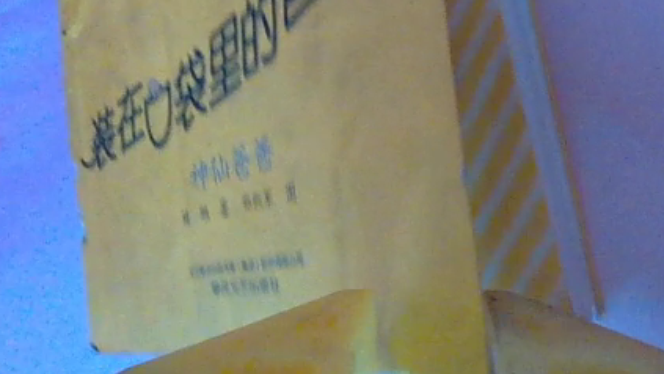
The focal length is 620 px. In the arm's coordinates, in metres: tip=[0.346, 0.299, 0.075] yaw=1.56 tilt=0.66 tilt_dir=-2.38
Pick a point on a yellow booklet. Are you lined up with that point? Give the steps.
Yellow booklet: at (267, 140)
Spot straight below the gripper: (433, 318)
Error right in the picture ≈ -0.045 m
Error up in the picture ≈ 0.026 m
Picture right, in the arm's axes = (cos(yaw), sin(yaw)) = (cos(1.56), sin(1.56)) = (0.011, 1.000)
Picture up, in the arm's axes = (-sin(yaw), cos(yaw)) = (-1.000, 0.011)
Move = error right · picture right + error up · picture up = -0.045 · (0.011, 1.000) + 0.026 · (-1.000, 0.011) = (-0.026, -0.045) m
Target = tip + move = (0.346, 0.299) + (-0.026, -0.045) = (0.320, 0.254) m
Distance to move = √((-0.026)² + (-0.045)²) = 0.052 m
Lined up (within 0.02 m)? 0.052 ≥ 0.02, so no
